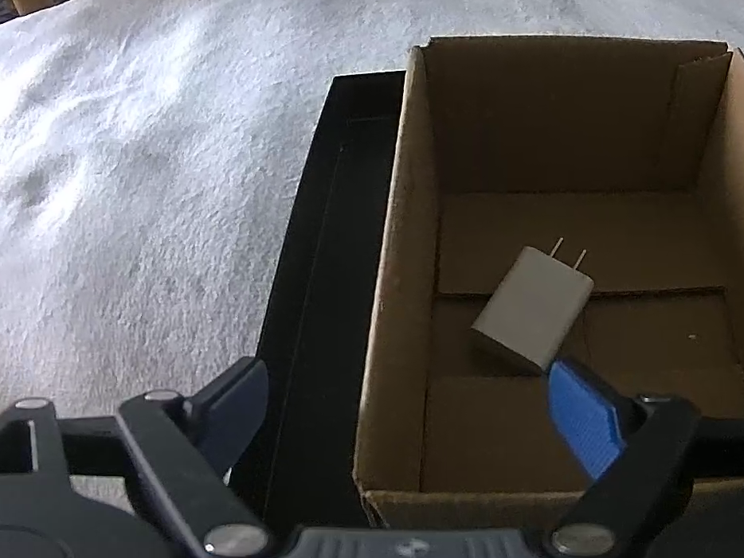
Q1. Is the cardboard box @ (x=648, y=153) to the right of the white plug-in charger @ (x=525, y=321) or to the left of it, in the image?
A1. Right.

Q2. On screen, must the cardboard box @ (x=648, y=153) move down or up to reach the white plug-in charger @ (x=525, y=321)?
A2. Down.

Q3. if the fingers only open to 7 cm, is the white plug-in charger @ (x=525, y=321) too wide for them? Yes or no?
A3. No.

